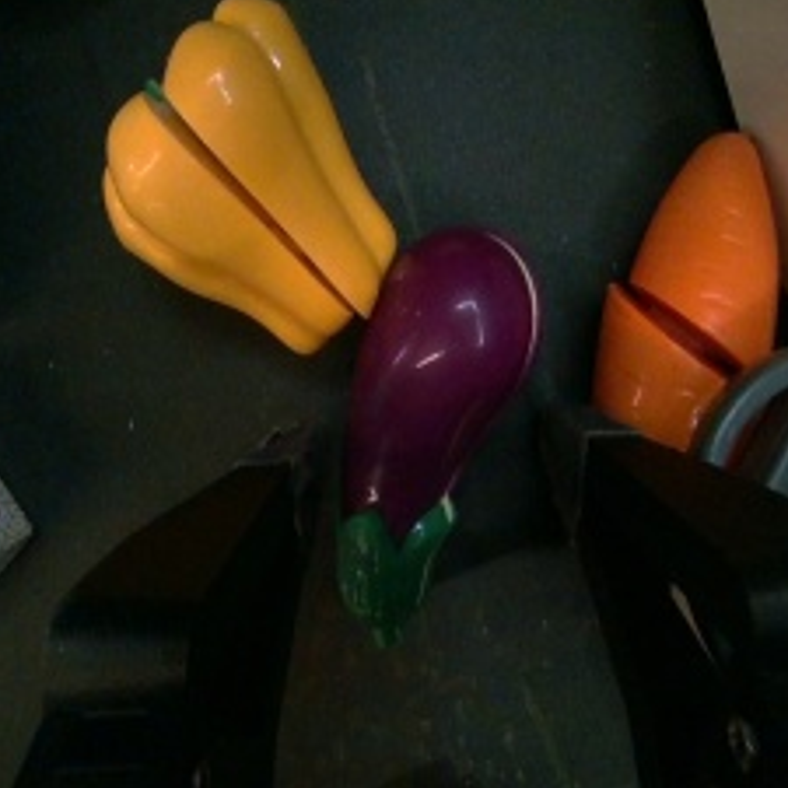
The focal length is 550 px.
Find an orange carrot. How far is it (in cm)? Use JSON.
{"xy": [688, 271], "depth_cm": 12.8}
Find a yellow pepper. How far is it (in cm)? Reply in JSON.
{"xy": [246, 173], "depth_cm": 10.9}
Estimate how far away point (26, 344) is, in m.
0.153
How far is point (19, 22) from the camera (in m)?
0.151
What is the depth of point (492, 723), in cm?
15.7
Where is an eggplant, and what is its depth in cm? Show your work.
Location: (439, 369)
Opposite edges: (351, 399), (472, 455)
Size in pixels = √((472 − 351)² + (455 − 399)²) = 133 px
True size ≈ 3.0 cm
Depth = focal length × true size ÷ size in pixels = 550 × 3.0 ÷ 133 = 12.4 cm
